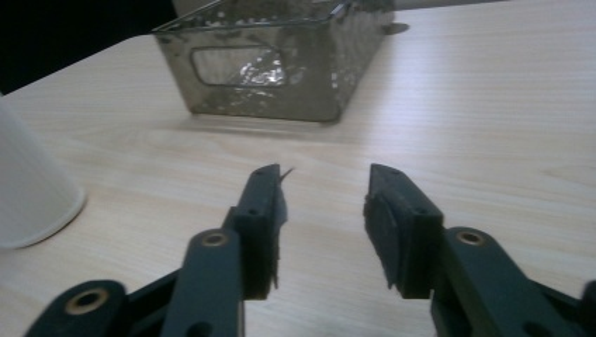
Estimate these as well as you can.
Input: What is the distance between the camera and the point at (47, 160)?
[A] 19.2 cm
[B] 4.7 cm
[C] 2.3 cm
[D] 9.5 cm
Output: A
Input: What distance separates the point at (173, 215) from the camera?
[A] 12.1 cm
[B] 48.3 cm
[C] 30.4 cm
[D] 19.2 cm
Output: D
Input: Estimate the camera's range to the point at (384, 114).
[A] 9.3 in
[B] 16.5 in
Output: A
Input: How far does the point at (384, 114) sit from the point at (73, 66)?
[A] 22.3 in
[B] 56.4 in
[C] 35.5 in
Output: A
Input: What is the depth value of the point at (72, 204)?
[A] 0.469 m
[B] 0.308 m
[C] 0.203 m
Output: C
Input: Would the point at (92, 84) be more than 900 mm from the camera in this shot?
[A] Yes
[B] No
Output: B
